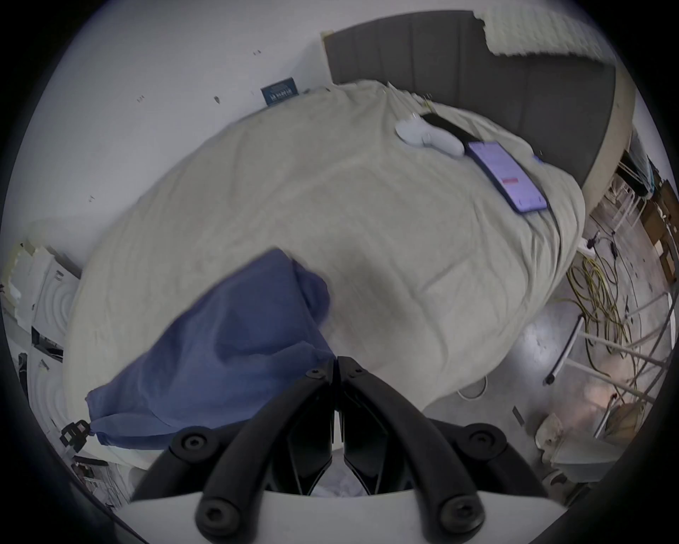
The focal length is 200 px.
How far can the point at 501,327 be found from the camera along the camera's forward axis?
159 millimetres

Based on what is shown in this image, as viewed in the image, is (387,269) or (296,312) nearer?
(296,312)

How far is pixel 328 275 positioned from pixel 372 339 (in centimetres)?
8.1

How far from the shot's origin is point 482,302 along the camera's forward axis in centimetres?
16.9

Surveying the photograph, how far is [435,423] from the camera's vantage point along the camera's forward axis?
54 mm

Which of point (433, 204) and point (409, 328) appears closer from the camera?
point (409, 328)

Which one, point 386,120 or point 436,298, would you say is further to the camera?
point 386,120

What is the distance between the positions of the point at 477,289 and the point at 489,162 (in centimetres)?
22.9

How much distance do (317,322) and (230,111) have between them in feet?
3.765

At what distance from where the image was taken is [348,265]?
21.3cm

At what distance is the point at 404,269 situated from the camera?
199 mm

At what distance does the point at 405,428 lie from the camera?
48 millimetres

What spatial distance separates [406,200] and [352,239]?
0.092 metres

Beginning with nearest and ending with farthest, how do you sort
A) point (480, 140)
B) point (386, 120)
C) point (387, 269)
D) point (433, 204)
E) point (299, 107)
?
point (387, 269), point (433, 204), point (480, 140), point (386, 120), point (299, 107)

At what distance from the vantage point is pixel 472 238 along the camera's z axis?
20.0 cm

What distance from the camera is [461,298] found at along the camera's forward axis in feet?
0.572

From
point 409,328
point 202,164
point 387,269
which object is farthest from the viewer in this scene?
point 202,164

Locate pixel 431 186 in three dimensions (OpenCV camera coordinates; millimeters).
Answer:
(128, -121, 247)

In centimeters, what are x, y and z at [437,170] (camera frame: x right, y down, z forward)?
(15.0, -15.6, 25.9)

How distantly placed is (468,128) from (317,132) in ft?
1.049

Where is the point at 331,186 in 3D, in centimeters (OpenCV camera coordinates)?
(-1.3, -12.5, 27.7)

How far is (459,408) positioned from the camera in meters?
0.457

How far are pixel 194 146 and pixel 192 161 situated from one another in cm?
36.5
